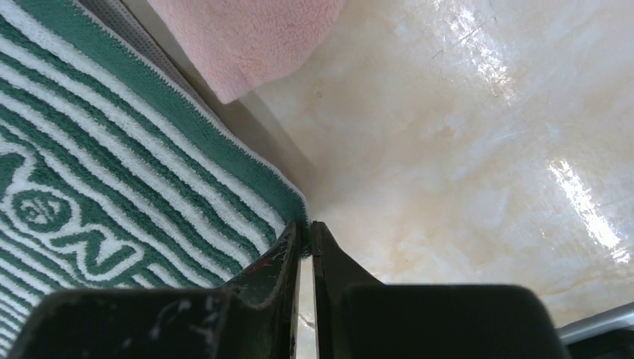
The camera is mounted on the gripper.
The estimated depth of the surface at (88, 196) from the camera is 16 centimetres.
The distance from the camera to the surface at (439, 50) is 12 centimetres.
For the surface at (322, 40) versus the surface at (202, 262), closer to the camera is the surface at (322, 40).
